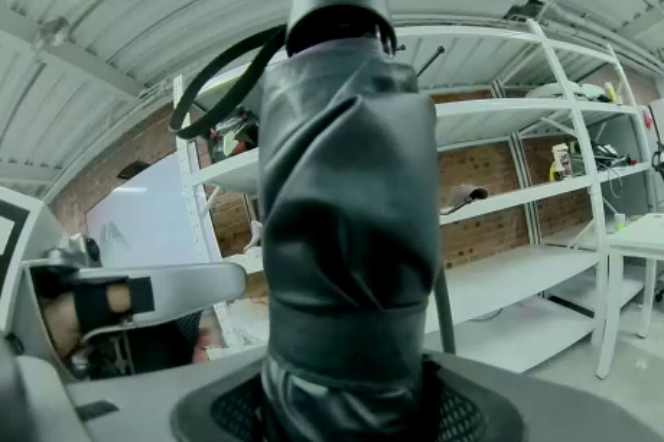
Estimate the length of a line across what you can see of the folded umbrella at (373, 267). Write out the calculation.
Real size ≈ 6.3 cm
Opposite edges: (265, 268), (440, 267)
Size in pixels = √((440 − 265)² + (268 − 267)²) = 175 px
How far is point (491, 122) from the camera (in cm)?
100.9
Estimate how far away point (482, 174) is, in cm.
144.0
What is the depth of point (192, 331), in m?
0.14
